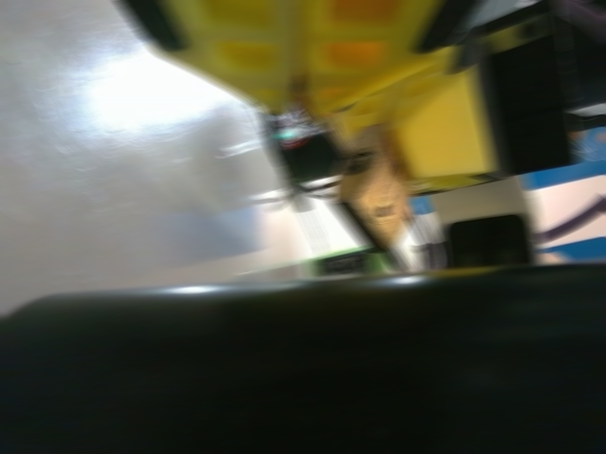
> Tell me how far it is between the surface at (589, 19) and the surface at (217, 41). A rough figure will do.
21 cm
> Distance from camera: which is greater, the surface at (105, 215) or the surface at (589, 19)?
the surface at (589, 19)
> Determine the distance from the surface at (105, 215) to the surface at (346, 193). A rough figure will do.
6 cm
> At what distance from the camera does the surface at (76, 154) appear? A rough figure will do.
9 cm
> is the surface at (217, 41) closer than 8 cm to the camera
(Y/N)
Y
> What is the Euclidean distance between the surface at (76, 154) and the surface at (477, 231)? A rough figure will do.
17 cm
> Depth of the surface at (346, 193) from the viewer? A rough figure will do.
10 cm
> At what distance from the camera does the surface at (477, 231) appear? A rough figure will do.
18 cm
